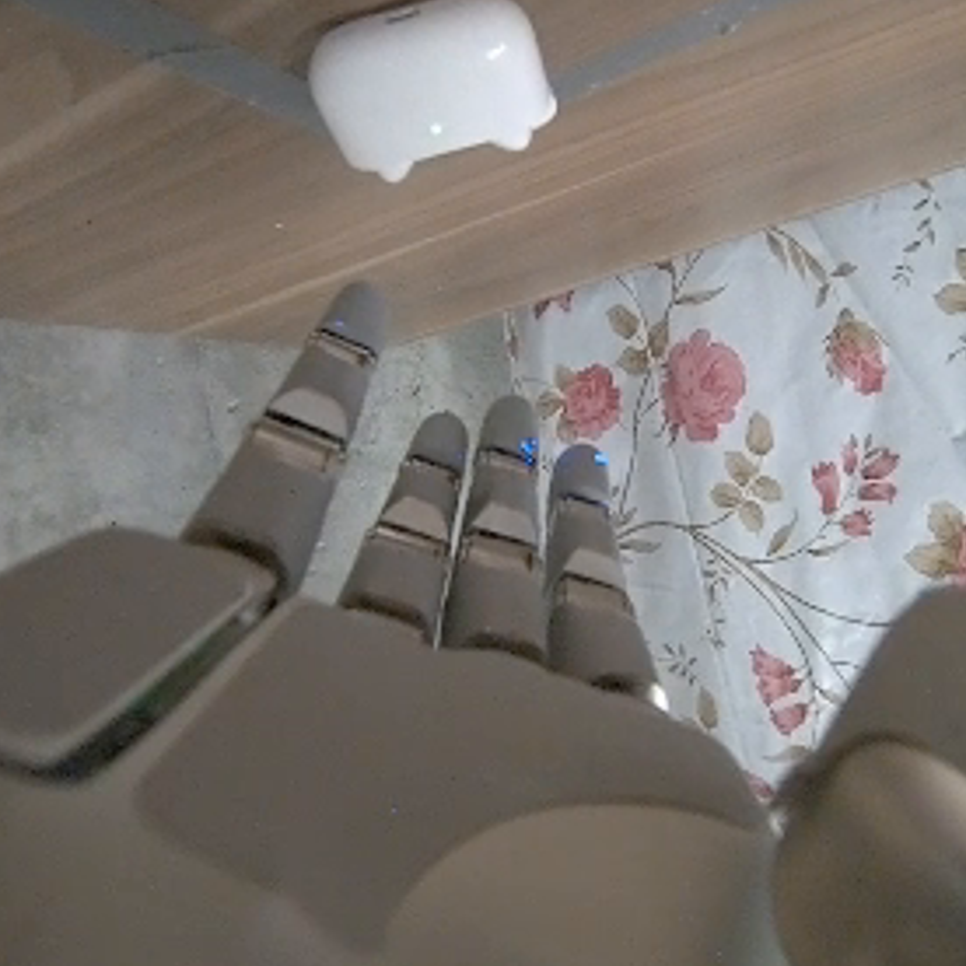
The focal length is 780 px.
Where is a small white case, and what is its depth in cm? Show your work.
Location: (432, 89)
Endpoints: (322, 114), (539, 57)
Size in the image = √((539 − 322)² + (114 − 57)²) = 224 px
Real size ≈ 5.7 cm
Distance from the camera = focal length × real size / size in the image = 780 × 5.7 / 224 = 19.8 cm
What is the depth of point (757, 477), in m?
0.511
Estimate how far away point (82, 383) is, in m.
0.388
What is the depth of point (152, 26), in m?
0.181
